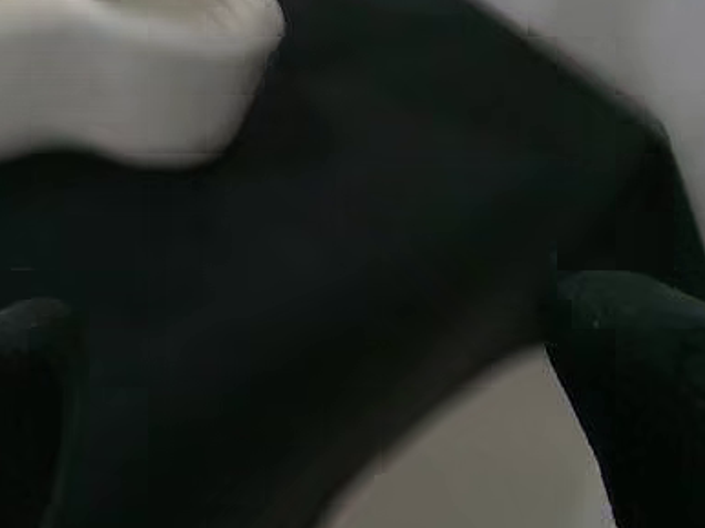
Prompt: Camera-to-point at <693, 435> range? In m, please. Answer in a sentence.
Response: The camera sees the point at <693, 435> at a depth of 0.076 m.

Prompt: How far away does the point at <607, 300> sit from the point where this was shot? In m, please. Tell me briefly.
Response: The point at <607, 300> sits 0.093 m from the camera.

Prompt: How far away from the viewer does the point at <61, 309> sit? In m, please. Answer in a sentence.
Response: The distance between the lens and the point at <61, 309> is 0.093 m.

Prompt: how far the point at <607, 300> from the point at <57, 326>
In m, please. Answer in a sentence.
Response: The point at <57, 326> lies at a distance from the point at <607, 300> of about 0.067 m.

Prompt: How much distance separates the camera from the point at <57, 326>? In m, please. Answer in a sentence.
Response: Along the camera's viewing axis, the point at <57, 326> is 0.088 m out.

Prompt: Guess how far the point at <623, 395> is from the lens. In m, please. Answer in a sentence.
Response: The distance from the camera to the point at <623, 395> is 0.086 m.

Prompt: Could you estimate how far the point at <683, 300> is from the camera? In m, please. Answer in a sentence.
Response: From the viewpoint of this photo, the point at <683, 300> is 0.088 m away.

